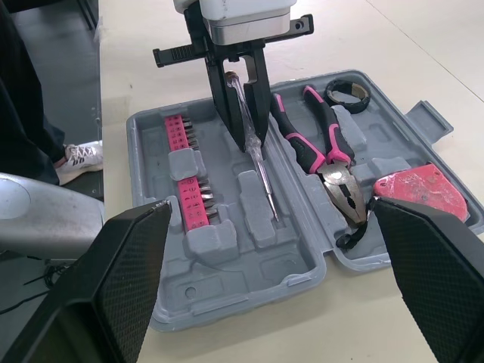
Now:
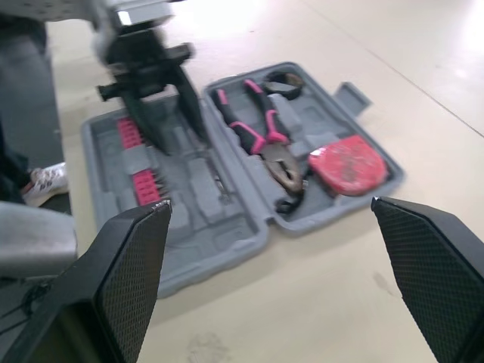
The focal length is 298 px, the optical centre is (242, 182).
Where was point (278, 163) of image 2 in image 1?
[339, 187]
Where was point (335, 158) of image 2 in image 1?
[406, 189]
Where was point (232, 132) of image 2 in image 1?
[288, 145]
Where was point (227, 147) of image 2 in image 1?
[283, 162]
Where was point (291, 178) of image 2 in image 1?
[353, 206]
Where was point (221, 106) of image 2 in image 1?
[277, 113]
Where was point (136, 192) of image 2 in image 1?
[181, 201]
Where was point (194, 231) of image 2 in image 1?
[240, 253]
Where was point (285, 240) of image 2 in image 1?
[343, 278]
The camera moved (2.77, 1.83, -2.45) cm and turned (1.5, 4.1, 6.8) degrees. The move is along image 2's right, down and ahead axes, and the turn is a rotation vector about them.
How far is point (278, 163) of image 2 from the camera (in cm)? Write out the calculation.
Match in image 1: (339, 187)
Lens distortion: small
With the camera's turn undone = (339, 187) rotated by (-1.5, -4.1, -6.8) degrees = (316, 185)
Parallax in x = 316 - 278 = 38 px
Pixels from centre = 316 - 242 = 74 px
Depth = (focal length * move right - pixels from centre * move ahead) / parallax = (298 * 2.77 - 74 * (-2.45)) / 38 = (825.46 - (-181.3)) / 38 = 1006.76 / 38 = 26.5 cm
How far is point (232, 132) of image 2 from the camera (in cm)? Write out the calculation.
Match in image 1: (288, 145)
Lens distortion: small
With the camera's turn undone = (288, 145) rotated by (-1.5, -4.1, -6.8) degrees = (262, 149)
Parallax in x = 262 - 232 = 30 px
Pixels from centre = 262 - 242 = 20 px
Depth = (focal length * move right - pixels from centre * move ahead) / parallax = (298 * 2.77 - 20 * (-2.45)) / 30 = (825.46 - (-49)) / 30 = 874.46 / 30 = 29.1 cm
